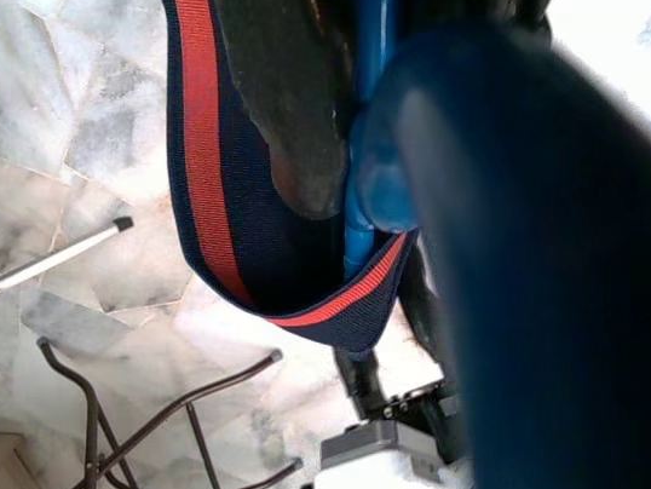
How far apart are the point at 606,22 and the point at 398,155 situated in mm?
879

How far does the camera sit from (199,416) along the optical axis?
127.5 centimetres

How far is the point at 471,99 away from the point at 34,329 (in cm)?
135.8

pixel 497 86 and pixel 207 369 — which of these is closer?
pixel 497 86

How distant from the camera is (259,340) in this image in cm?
111.8

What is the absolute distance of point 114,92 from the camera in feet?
2.842

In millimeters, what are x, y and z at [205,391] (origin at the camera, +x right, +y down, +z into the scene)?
(-269, 328, 1065)

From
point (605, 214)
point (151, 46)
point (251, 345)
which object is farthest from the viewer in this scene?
point (251, 345)

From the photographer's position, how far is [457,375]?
53mm

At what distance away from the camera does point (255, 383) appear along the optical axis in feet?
3.912

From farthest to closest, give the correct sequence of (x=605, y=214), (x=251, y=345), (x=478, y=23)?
(x=251, y=345)
(x=478, y=23)
(x=605, y=214)

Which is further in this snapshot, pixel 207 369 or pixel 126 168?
pixel 207 369

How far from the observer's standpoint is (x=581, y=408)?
38 mm

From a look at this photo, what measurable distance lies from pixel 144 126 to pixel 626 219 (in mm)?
945

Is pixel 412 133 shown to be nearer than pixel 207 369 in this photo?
Yes

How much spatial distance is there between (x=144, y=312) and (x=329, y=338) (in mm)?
1088

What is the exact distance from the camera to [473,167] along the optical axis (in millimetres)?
63

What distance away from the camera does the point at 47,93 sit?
2.881ft

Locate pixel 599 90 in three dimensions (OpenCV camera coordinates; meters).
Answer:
(0.036, -0.020, 0.063)

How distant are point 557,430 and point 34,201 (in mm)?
1147

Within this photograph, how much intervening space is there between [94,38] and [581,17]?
2.635 feet

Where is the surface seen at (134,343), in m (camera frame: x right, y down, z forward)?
(-0.465, 0.241, 1.163)

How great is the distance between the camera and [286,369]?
1158mm
